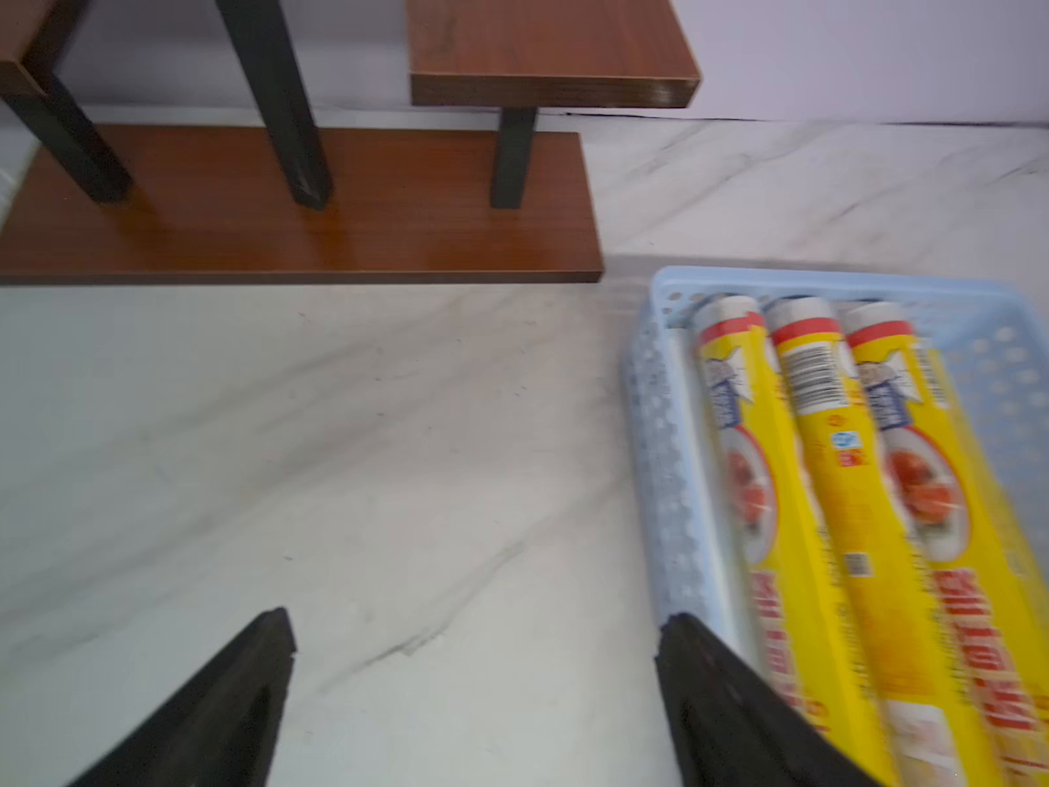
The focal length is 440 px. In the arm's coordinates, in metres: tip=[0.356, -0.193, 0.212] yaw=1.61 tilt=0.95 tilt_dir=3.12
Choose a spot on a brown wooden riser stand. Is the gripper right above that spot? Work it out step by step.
Brown wooden riser stand: pixel (299, 204)
Going straight down, the gripper lands at: (453, 633)
Offset right in the image ≈ -0.137 m
Offset up in the image ≈ 0.293 m
Image right, in the arm's axes = (cos(yaw), sin(yaw)) = (cos(1.61), sin(1.61)) = (-0.039, 0.999)
Image up, in the arm's axes = (-sin(yaw), cos(yaw)) = (-0.999, -0.039)
Move = offset right × image right + offset up × image up = -0.137 × (-0.039, 0.999) + 0.293 × (-0.999, -0.039) = (-0.287, -0.148) m
Goal = tip + move = (0.356, -0.193) + (-0.287, -0.148) = (0.069, -0.341) m
Length of the move = √((-0.287)² + (-0.148)²) = 0.323 m
Lined up (within 0.02 m)? 0.323 ≥ 0.02, so no
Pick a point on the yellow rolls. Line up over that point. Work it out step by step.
Yellow rolls: pixel (816, 476)
Going straight down, the gripper lands at: (453, 633)
Offset right in the image ≈ 0.211 m
Offset up in the image ≈ 0.079 m
Image right, in the arm's axes = (cos(yaw), sin(yaw)) = (cos(1.61), sin(1.61)) = (-0.039, 0.999)
Image up, in the arm's axes = (-sin(yaw), cos(yaw)) = (-0.999, -0.039)
Move = offset right × image right + offset up × image up = 0.211 × (-0.039, 0.999) + 0.079 × (-0.999, -0.039) = (-0.087, 0.208) m
Goal = tip + move = (0.356, -0.193) + (-0.087, 0.208) = (0.269, 0.015) m
Length of the move = √((-0.087)² + 0.208²) = 0.225 m
Already lined up (within 0.02 m)? 0.225 ≥ 0.02, so no
